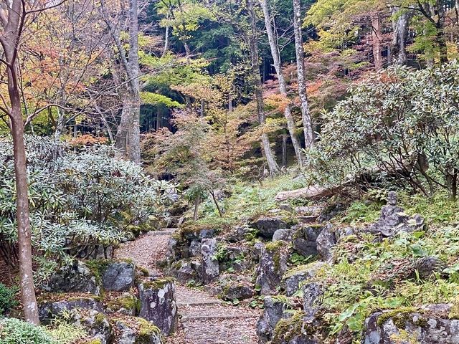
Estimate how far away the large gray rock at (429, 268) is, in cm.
322.9
